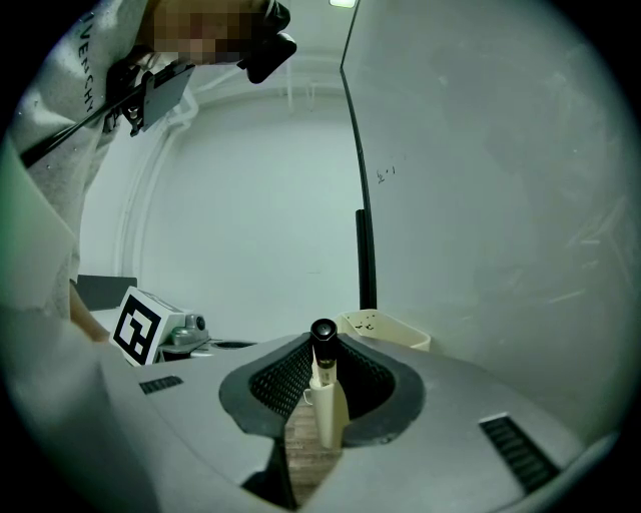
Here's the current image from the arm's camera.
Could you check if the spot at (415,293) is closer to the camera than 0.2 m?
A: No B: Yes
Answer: B
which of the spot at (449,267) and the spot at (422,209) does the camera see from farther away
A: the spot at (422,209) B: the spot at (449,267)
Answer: A
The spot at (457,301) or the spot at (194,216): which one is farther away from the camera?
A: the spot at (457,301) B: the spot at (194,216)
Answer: B
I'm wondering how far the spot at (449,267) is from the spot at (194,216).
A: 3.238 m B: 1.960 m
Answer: B
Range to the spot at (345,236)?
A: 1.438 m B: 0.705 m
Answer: A
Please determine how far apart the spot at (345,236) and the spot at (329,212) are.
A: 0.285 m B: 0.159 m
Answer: A
